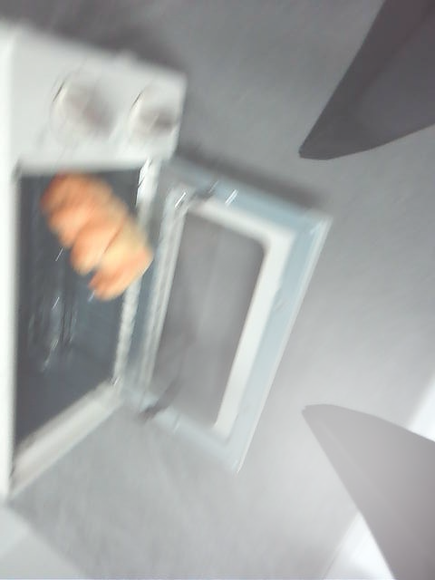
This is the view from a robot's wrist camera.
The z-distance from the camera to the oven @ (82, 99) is 26.1 cm.
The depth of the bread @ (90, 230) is 32.2 cm.
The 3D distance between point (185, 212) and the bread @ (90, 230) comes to 11.7 cm.
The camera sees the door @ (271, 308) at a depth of 36.2 cm.
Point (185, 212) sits 41.3 cm from the camera.
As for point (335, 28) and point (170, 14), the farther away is point (170, 14).
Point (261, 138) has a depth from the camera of 36.3 cm.
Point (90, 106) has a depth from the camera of 26.9 cm.
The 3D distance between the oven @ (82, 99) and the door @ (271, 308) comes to 21.8 cm.
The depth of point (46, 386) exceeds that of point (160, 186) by 6.5 cm.
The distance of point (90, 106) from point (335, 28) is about 19.4 cm.
